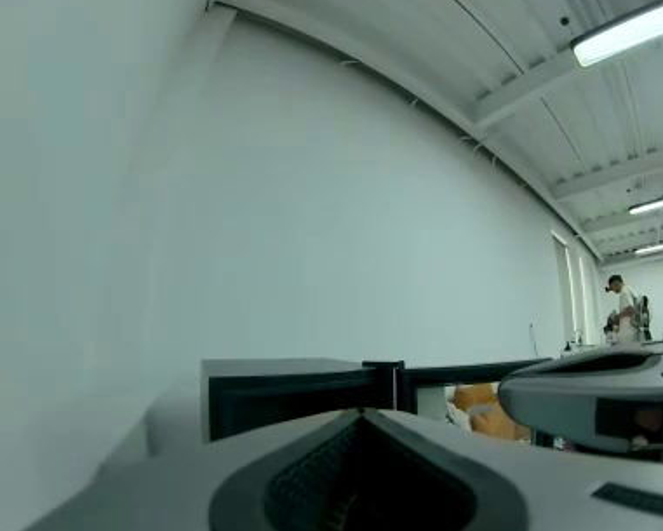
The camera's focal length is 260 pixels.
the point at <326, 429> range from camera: 87 mm
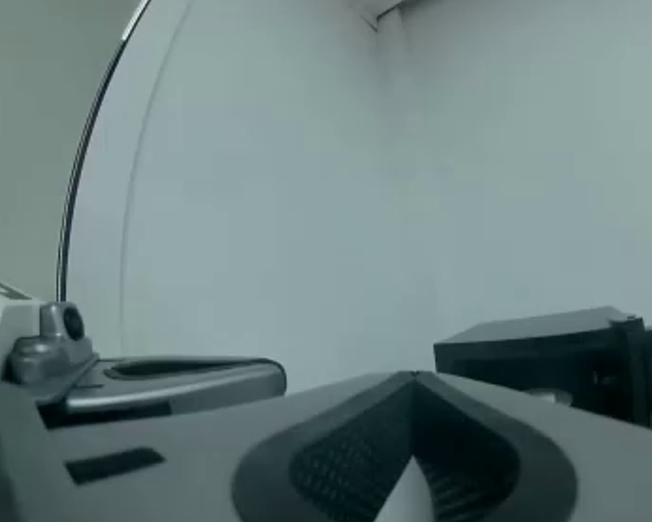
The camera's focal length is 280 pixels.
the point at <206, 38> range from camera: 678 mm
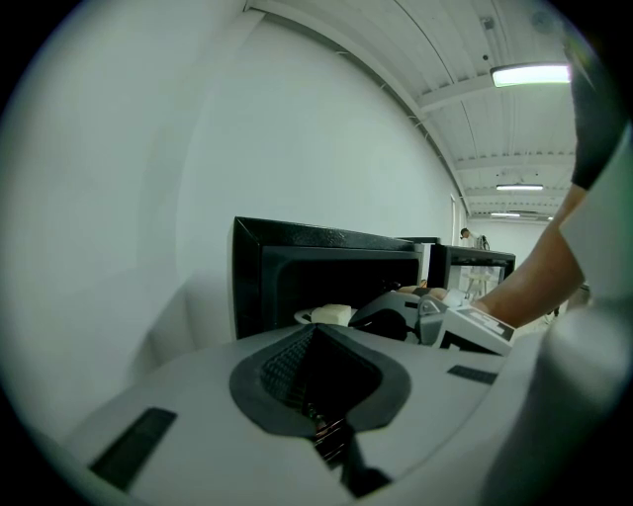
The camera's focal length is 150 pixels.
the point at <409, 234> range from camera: 1239 mm
